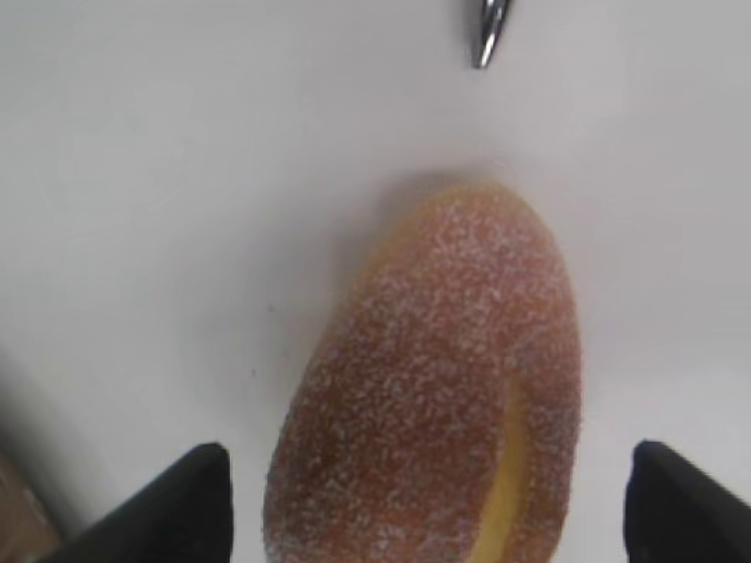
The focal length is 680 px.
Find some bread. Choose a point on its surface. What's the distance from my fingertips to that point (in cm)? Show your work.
Where the fingertips would meet: pixel (428, 492), depth: about 12.0 cm
Bread: pixel (420, 477), depth: about 11.9 cm
Ahead = object depth - fingertip depth = 11.9 - 12.0 = -0.1 cm
Right of the fingertips: about -0.2 cm
Down from the fingertips: about -0.3 cm
Total distance = sqrt(ahead^2 + right^2 + down^2) = sqrt((-0.1)^2 + (-0.2)^2 + (-0.3)^2) = 0.4 cm
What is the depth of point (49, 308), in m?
0.176
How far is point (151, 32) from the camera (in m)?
0.147
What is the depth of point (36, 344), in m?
0.180
